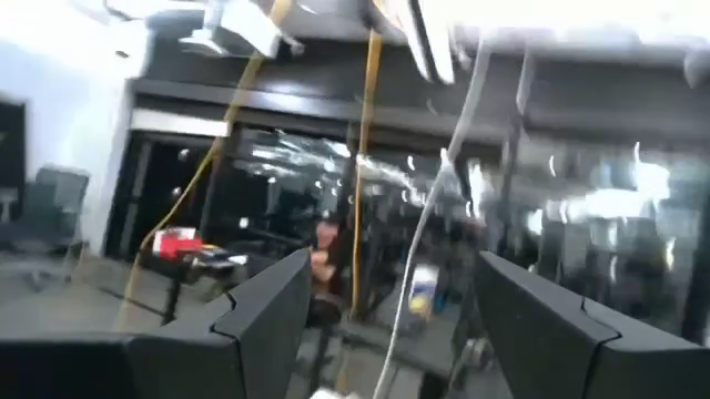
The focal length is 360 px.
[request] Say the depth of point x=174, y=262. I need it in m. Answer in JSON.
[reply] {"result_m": 2.49}
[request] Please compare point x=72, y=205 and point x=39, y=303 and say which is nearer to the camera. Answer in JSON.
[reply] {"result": "point x=39, y=303"}
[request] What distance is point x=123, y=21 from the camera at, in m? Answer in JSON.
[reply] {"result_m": 3.95}
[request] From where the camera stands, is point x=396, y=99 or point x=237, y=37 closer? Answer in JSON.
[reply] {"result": "point x=237, y=37"}
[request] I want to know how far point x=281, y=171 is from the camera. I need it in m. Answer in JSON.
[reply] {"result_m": 4.01}
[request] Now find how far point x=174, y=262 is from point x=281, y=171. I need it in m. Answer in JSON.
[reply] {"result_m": 1.76}
